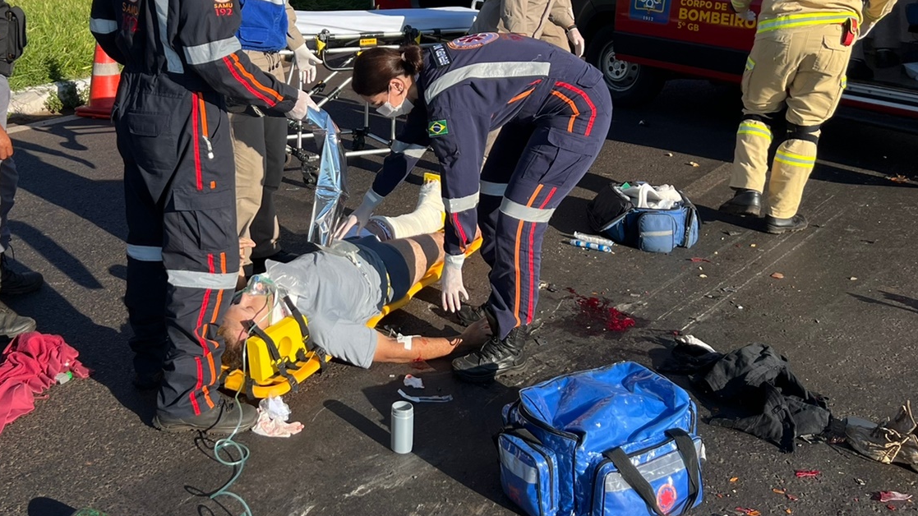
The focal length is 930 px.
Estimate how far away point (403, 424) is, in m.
3.199
